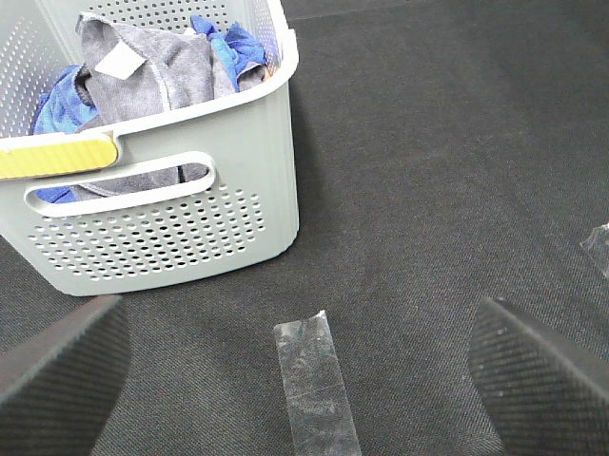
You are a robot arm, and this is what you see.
Query: I'm trying to tell which is farther from the camera, the point at (387, 428) or the point at (535, 198).
Result: the point at (535, 198)
Query: Along the viewing direction, how far away is the point at (292, 199)?
Result: about 39.7 centimeters
Query: Where along the depth axis is the point at (414, 253), counting from the camera?
Result: about 42.5 centimeters
Query: From the point at (400, 63), how far is the point at (414, 253)?
Result: about 30.2 centimeters
Query: So how far away from us is the point at (400, 63) in this picture?
Result: about 61.8 centimeters
Query: Estimate how far from the lens the point at (209, 289) is.
Result: about 41.5 centimeters
Query: How far is the point at (401, 421) to the point at (387, 428)?
Result: about 1.1 centimeters
